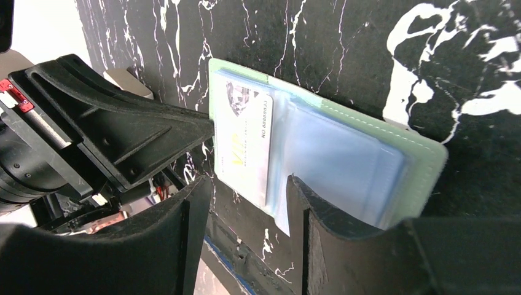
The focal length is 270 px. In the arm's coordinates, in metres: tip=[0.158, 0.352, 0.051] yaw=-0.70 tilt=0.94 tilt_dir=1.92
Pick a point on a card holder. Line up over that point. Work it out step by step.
Card holder: pixel (344, 153)
Going straight down, the gripper lands at: (281, 165)
Gap right in the picture ≈ 0.041 m
Gap up in the picture ≈ 0.024 m
Picture right, in the arm's axes = (cos(yaw), sin(yaw)) = (cos(-0.70), sin(-0.70)) = (0.765, -0.644)
Picture up, in the arm's axes = (-sin(yaw), cos(yaw)) = (0.644, 0.765)
Move = gap right · picture right + gap up · picture up = 0.041 · (0.765, -0.644) + 0.024 · (0.644, 0.765) = (0.047, -0.008) m
Target = tip + move = (0.158, 0.352) + (0.047, -0.008) = (0.205, 0.344) m
Distance to move = √(0.047² + (-0.008)²) = 0.048 m
Lined up before the move (within 0.02 m)? 0.048 ≥ 0.02, so no
